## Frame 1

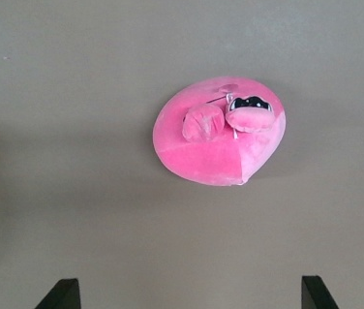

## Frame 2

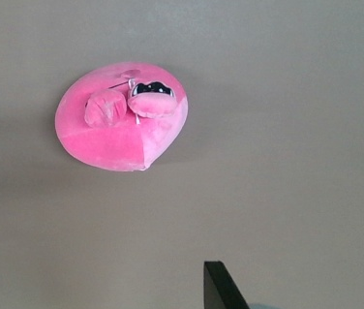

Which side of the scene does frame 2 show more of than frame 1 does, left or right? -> Right
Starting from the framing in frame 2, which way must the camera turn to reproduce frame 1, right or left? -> Left
